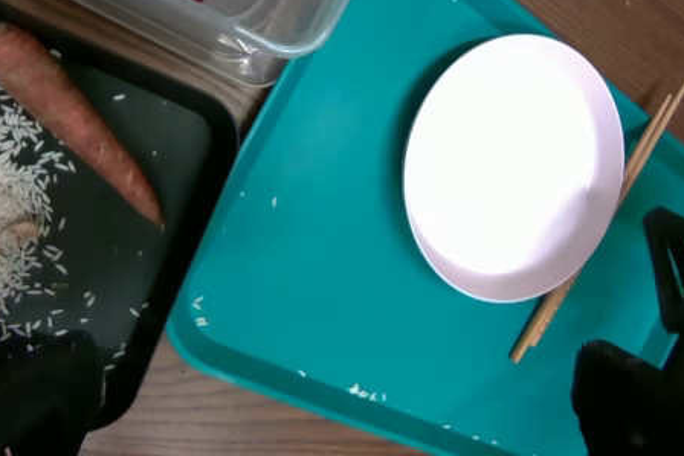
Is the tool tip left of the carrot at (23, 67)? Nope.
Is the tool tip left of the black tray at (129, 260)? Nope.
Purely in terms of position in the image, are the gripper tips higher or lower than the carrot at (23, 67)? The gripper tips are lower in the image.
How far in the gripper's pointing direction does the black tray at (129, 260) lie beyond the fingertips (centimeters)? Close to 16.4 centimeters.
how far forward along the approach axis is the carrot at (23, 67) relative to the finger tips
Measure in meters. 0.162 meters more.
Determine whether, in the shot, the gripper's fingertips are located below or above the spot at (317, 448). The gripper's fingertips appear above the spot at (317, 448) in the shot.
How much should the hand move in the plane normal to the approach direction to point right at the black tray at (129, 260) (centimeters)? Shift 12.1 centimeters left and 9.2 centimeters down.
